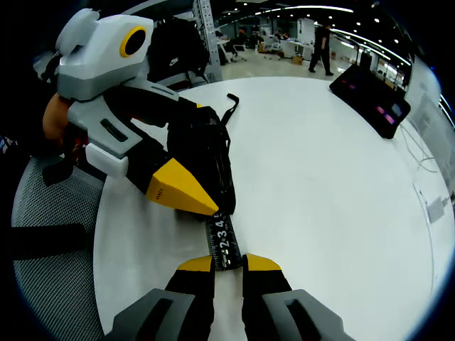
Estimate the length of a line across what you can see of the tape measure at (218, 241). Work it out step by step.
Physical size ≈ 2.2 cm
Edge pixels: (208, 245), (235, 237)
Apparent size = √((235 - 208)² + (245 - 237)²) = 28 px
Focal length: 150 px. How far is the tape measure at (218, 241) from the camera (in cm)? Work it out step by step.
Depth = focal length · physical size / apparent size = 150 · 2.2 / 28 = 11.8 cm
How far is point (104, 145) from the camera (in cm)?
7.6
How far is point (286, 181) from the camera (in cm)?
16.4
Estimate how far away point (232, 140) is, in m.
0.209
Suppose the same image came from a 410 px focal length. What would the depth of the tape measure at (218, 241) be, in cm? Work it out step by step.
Depth = focal length · physical size / apparent size = 410 · 2.2 / 28 = 32.2 cm
